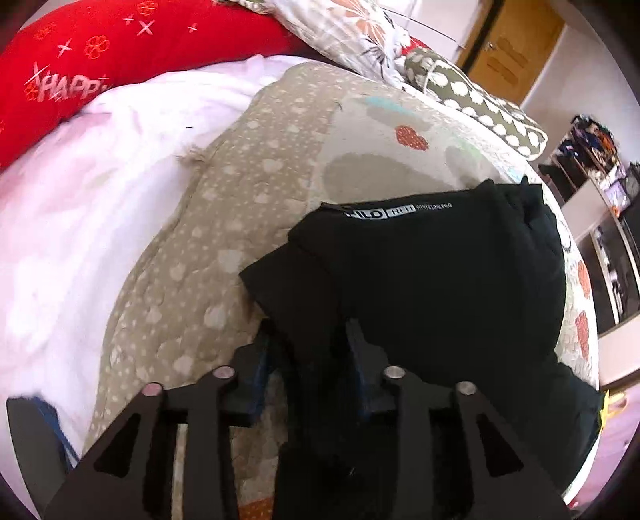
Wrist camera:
Comparing the spot at column 312, row 261 with the spot at column 440, row 89, the object at greater depth is the spot at column 440, row 89.
Comparing the spot at column 330, row 50 and the spot at column 395, row 65, the smaller distance from the camera belongs to the spot at column 330, row 50.
Looking through the camera, the spot at column 277, row 149 is about 20.3 cm away.
